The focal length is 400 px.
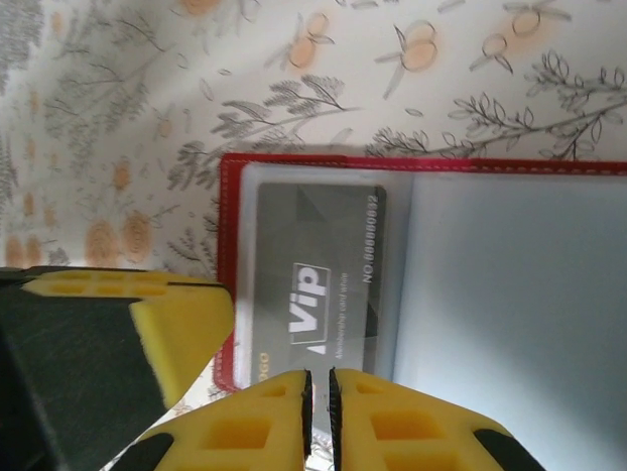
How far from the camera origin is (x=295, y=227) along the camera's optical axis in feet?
0.46

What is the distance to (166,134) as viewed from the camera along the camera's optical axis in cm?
20.1

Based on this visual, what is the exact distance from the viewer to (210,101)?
0.18 meters

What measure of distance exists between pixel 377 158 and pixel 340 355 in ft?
0.22

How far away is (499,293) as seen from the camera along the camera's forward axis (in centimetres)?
10.4

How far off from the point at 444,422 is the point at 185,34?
19.8 cm

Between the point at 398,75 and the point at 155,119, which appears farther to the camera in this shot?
the point at 155,119

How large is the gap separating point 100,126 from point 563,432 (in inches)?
10.51

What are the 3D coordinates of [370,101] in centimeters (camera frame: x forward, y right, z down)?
(13.5, 2.0, -4.6)

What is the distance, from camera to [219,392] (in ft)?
0.61

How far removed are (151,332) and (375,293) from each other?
0.07m

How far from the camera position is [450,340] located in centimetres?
11.2

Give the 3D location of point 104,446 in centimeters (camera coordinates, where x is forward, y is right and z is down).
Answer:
(11.2, -6.0, 6.0)

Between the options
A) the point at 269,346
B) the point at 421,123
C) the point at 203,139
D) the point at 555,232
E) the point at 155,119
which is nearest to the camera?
the point at 555,232

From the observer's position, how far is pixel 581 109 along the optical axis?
10.0 cm

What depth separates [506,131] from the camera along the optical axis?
0.11m

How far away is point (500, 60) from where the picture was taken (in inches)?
4.35

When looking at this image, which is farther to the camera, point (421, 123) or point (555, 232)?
point (421, 123)

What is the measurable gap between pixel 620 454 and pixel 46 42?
37.3cm

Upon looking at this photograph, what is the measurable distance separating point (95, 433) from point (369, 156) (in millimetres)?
119

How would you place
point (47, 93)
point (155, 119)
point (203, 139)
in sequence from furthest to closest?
point (47, 93) → point (155, 119) → point (203, 139)

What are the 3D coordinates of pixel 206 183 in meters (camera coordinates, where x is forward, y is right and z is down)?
(0.185, -0.050, -0.025)

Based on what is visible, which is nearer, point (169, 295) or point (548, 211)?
point (548, 211)
